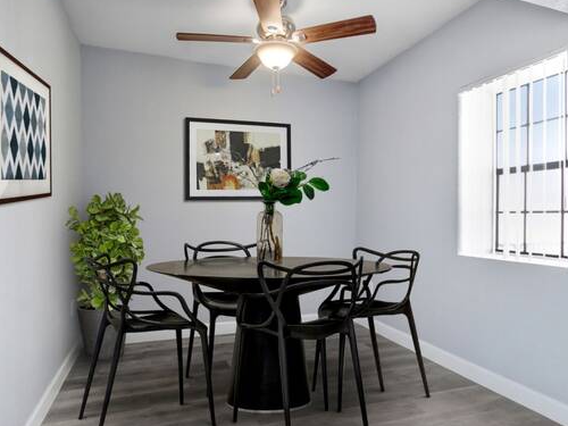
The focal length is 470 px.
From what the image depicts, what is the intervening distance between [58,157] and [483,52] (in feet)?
9.46

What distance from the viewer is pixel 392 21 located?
11.1ft

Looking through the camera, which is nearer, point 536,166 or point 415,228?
point 536,166

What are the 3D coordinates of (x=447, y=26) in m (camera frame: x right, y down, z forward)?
(1.19, -1.36, 3.46)

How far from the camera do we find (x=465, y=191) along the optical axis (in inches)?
132

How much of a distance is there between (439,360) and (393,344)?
55 centimetres

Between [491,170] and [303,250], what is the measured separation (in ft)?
6.77

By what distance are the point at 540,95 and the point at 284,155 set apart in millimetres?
2354

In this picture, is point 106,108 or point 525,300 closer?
point 525,300

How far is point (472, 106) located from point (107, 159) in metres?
2.95

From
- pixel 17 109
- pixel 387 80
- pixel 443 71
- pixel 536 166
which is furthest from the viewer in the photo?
pixel 387 80

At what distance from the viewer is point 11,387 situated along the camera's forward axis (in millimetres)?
1994

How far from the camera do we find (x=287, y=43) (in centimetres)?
274

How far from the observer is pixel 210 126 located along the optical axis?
14.2 feet

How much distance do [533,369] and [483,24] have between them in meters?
2.19

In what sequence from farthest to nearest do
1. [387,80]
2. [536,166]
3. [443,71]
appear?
[387,80] > [443,71] > [536,166]

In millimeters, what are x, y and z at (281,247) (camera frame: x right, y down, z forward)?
(-19, 212, 2903)

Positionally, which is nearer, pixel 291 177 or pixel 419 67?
pixel 291 177

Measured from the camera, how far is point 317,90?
4.73 m

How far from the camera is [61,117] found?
3188 millimetres

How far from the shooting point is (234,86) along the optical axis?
4.40 m

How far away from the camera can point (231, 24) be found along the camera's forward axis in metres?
3.44

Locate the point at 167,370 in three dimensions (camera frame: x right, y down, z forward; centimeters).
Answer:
(-83, 112, 330)
